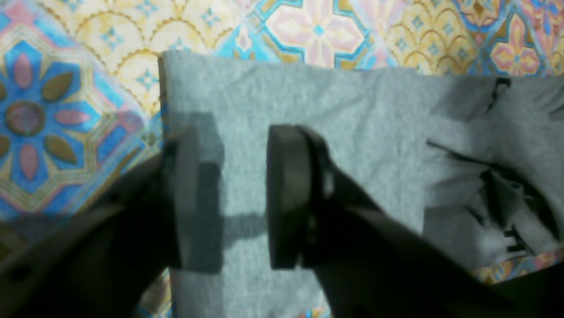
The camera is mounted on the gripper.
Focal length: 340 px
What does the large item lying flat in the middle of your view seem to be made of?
It seems to be made of soft woven or knitted fabric.
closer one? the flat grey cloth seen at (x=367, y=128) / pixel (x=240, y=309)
Pixel (x=240, y=309).
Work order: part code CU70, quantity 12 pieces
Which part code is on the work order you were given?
The part code on the work order is CU70.
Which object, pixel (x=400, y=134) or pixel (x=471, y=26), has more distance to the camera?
Pixel (x=471, y=26).
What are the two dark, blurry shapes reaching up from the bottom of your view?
My gripper's fingers
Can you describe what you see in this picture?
Grey fabric lies on a surface with a colourful floral and star pattern, spread flat in the middle and crumpled on the right, with two dark, blurry gripper fingers in front.
